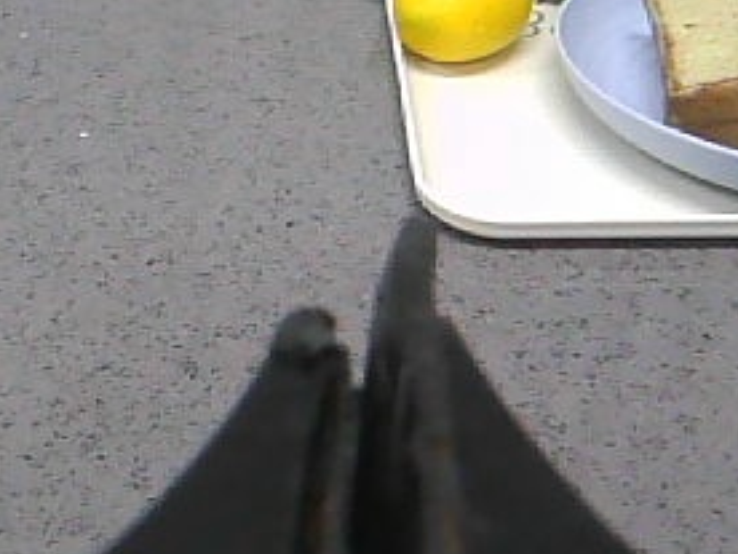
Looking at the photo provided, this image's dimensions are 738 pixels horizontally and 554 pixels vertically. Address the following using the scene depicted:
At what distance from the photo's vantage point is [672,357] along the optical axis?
1.494 feet

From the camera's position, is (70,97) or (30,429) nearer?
(30,429)

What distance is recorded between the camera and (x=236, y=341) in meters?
0.455

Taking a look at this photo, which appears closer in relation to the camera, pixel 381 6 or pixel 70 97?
pixel 70 97

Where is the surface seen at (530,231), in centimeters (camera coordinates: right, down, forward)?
(6.1, -1.7, 49.8)

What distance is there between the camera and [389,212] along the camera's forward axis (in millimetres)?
520

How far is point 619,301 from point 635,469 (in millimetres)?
84

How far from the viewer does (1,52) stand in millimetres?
621

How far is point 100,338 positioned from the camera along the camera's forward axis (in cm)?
45.5

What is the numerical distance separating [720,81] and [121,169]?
24.5 centimetres

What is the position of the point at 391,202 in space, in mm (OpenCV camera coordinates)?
(9, -30, 527)

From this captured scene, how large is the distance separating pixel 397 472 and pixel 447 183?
43.8 cm

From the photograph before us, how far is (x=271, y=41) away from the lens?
640 mm

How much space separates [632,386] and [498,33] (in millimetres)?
221

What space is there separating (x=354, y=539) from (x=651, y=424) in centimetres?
33.0

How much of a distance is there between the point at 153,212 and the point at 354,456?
41.7 centimetres

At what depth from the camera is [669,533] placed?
0.392 m

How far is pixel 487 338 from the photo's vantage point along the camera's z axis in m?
0.460

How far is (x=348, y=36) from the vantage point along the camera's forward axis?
648mm

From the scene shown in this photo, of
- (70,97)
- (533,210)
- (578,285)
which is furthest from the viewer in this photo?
(70,97)

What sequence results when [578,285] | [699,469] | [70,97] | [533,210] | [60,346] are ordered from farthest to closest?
[70,97] > [533,210] > [578,285] > [60,346] > [699,469]

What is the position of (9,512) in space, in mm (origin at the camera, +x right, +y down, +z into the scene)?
(-103, 67, 392)

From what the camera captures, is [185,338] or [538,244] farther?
[538,244]
